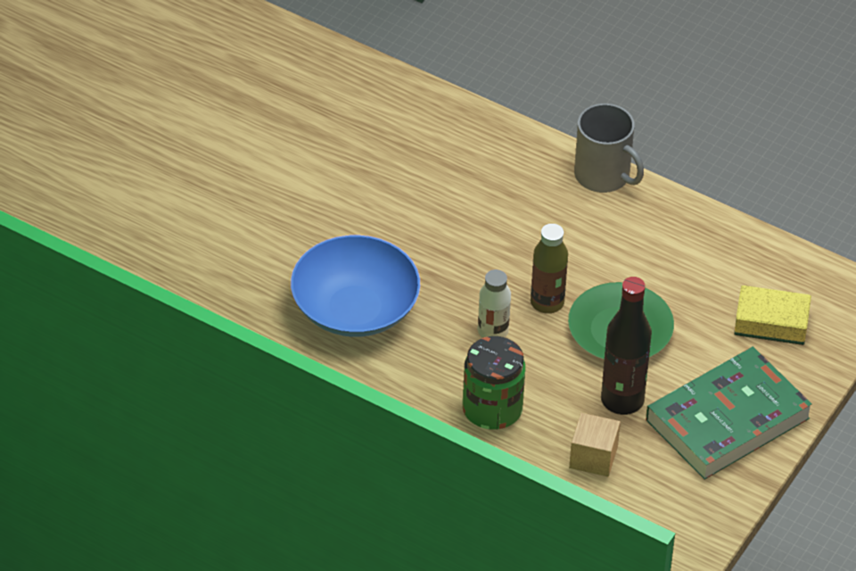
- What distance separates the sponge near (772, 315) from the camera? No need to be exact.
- Approximately 17 ft.
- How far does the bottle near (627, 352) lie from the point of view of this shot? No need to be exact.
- Approximately 16 ft.
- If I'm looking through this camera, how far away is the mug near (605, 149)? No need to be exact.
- Approximately 17 ft.
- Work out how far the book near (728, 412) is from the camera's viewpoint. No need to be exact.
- Approximately 16 ft.
